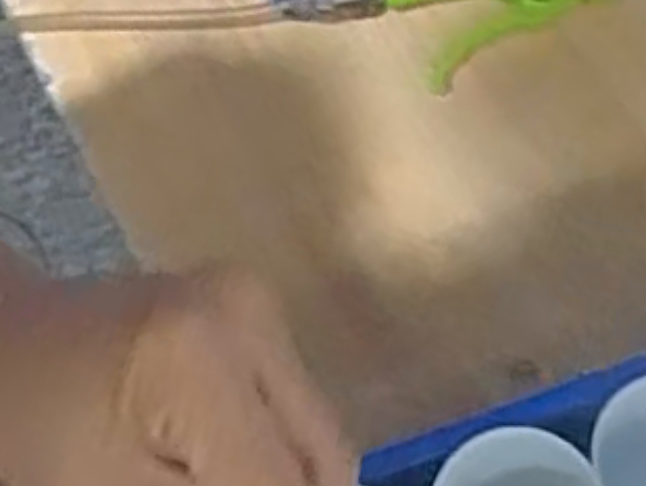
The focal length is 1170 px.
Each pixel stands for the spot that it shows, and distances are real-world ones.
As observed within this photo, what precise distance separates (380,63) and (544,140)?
0.096 meters

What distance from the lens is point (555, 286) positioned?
0.563 metres

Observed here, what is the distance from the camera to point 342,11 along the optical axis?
0.616m

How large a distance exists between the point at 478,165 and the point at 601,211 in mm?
65

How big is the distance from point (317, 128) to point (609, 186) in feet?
0.498

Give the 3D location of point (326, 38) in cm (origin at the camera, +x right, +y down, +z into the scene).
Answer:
(0.2, -10.9, 62.0)

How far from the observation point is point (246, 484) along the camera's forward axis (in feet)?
0.853

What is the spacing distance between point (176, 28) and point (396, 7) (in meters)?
0.122

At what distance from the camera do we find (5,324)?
27.4 centimetres

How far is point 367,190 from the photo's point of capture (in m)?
0.589

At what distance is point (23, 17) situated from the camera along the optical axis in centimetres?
66.1

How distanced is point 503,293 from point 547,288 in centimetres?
2.1

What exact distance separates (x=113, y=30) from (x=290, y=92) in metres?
0.111

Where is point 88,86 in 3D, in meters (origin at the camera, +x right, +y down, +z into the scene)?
(-0.130, -0.087, 0.649)

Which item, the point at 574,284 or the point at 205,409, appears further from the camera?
the point at 574,284

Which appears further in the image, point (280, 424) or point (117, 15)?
point (117, 15)

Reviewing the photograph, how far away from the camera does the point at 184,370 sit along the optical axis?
0.253 m

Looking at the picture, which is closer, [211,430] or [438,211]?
[211,430]

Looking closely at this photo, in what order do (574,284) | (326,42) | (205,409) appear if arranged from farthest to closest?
(326,42) > (574,284) > (205,409)

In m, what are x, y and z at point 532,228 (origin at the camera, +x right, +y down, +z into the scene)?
(0.103, -0.007, 0.573)

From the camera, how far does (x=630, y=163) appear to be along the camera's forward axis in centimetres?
57.9

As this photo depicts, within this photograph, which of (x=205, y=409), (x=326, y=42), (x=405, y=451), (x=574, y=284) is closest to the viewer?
(x=205, y=409)

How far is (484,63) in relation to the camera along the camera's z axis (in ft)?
1.971
